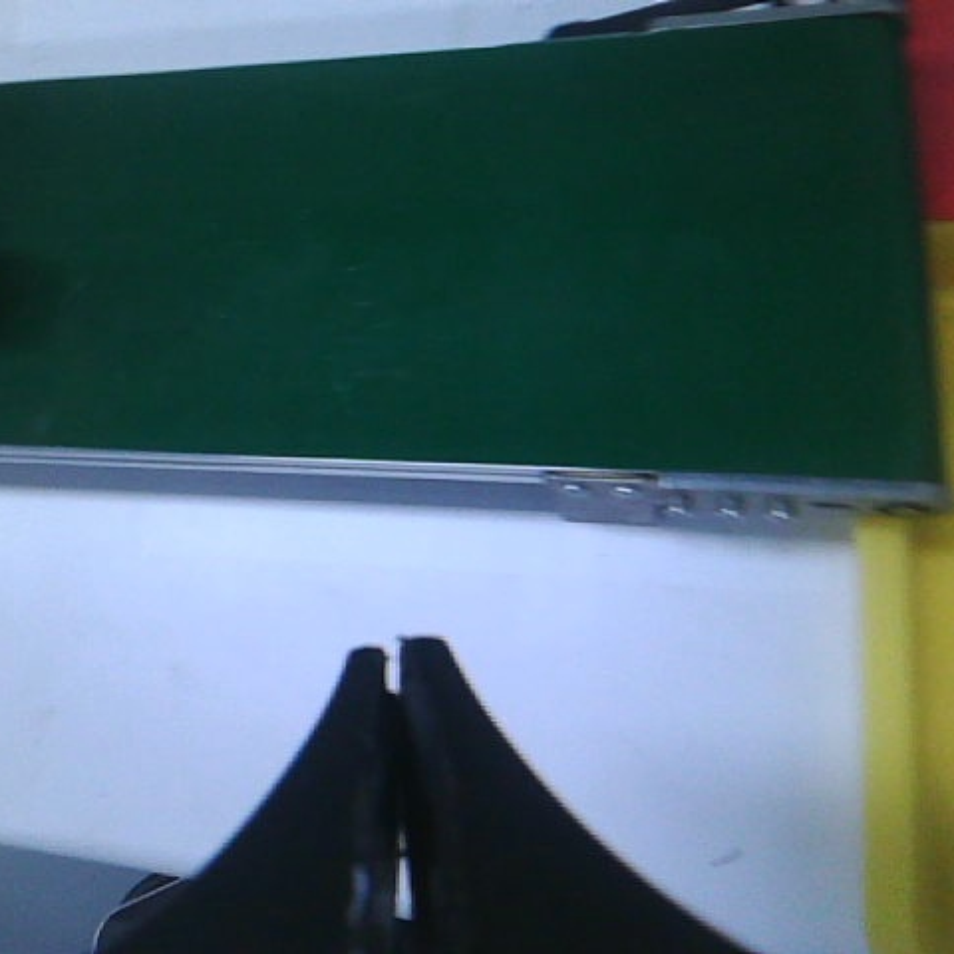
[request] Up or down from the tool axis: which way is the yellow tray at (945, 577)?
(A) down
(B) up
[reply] A
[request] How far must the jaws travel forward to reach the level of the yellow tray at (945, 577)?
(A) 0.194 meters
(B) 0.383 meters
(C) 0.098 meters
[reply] A
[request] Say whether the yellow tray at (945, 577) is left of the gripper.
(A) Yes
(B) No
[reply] B
